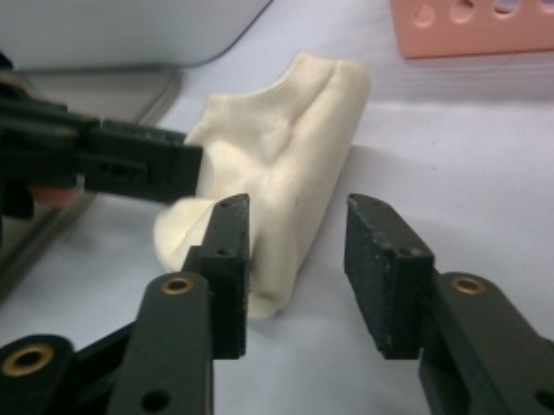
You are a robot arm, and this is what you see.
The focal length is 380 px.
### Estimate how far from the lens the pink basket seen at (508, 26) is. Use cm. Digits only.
14.8

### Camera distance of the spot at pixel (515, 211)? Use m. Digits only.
0.116

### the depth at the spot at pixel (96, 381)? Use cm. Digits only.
6.0

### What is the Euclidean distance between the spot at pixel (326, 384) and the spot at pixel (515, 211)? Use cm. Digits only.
7.7

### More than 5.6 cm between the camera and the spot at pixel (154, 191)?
yep

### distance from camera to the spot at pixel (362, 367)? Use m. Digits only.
0.104

